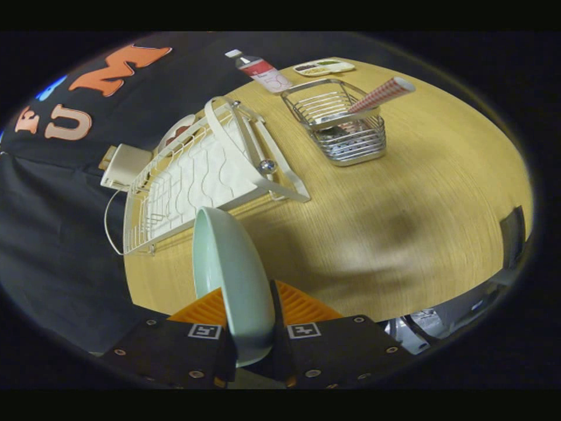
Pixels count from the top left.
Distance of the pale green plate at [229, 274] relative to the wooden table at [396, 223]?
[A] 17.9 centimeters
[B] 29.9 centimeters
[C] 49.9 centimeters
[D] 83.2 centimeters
[A] 17.9 centimeters
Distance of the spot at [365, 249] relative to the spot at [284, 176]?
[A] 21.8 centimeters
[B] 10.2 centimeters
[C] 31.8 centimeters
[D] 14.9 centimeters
[D] 14.9 centimeters
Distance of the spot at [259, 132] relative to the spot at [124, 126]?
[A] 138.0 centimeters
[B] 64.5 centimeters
[B] 64.5 centimeters
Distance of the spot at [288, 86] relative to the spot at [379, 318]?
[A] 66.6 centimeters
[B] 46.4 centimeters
[B] 46.4 centimeters
